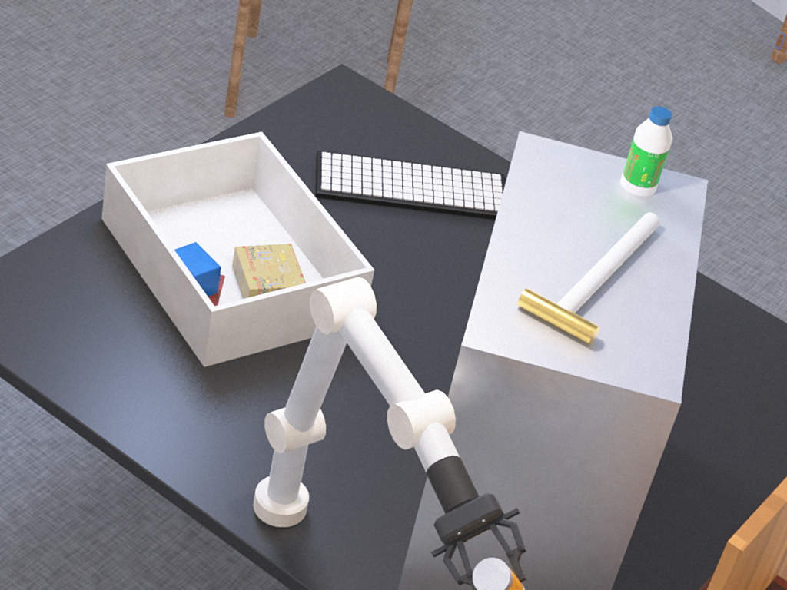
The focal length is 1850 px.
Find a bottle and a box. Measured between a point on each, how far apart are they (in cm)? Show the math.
Bottle: pixel (648, 154), depth ≈ 263.4 cm
Box: pixel (266, 269), depth ≈ 311.4 cm
Gap across the image ≈ 59.9 cm
Depth gap = 311.4 − 263.4 = 48.0 cm
Straight-line distance = √(gap across the image² + depth gap²) = √(59.9² + 48.0²) = 76.8 cm
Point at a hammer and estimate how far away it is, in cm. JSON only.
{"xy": [588, 286], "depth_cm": 246.3}
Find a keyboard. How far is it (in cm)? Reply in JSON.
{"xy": [408, 185], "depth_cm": 341.4}
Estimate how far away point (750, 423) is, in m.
3.099
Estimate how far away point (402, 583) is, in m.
2.664
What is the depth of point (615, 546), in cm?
253.2
